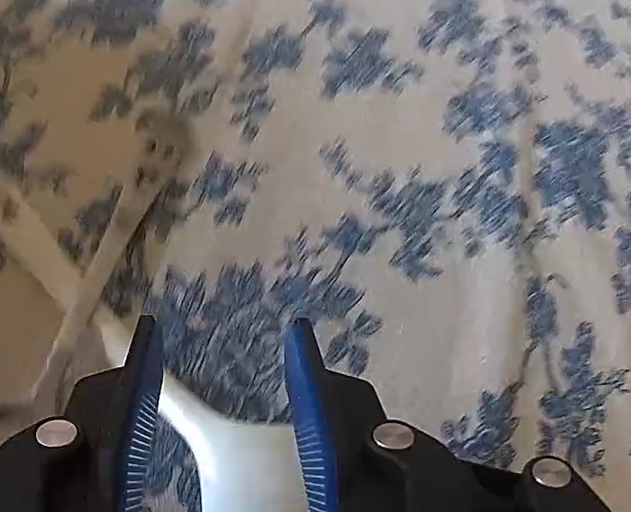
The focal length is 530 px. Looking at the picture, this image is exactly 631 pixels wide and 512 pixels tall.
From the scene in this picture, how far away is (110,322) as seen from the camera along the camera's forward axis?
0.15 metres

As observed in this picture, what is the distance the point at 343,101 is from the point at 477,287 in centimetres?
9.3

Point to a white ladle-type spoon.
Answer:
[261,501]

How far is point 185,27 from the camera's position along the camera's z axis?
0.21 m

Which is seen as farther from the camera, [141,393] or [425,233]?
[425,233]

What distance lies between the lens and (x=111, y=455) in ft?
0.24

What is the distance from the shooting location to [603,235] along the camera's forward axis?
21.8 centimetres

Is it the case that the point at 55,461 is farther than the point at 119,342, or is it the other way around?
the point at 119,342

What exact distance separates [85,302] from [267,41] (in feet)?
0.46

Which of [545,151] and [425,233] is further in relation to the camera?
[545,151]

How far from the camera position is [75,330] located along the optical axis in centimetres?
15.1

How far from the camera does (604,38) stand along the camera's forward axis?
295mm

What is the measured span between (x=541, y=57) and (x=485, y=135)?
0.09m

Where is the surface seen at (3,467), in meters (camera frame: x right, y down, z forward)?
(-0.044, 0.033, 0.063)

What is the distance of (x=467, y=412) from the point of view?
0.17 metres

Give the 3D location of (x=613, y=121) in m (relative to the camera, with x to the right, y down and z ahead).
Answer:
(0.171, -0.069, 0.256)

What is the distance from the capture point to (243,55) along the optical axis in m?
0.21
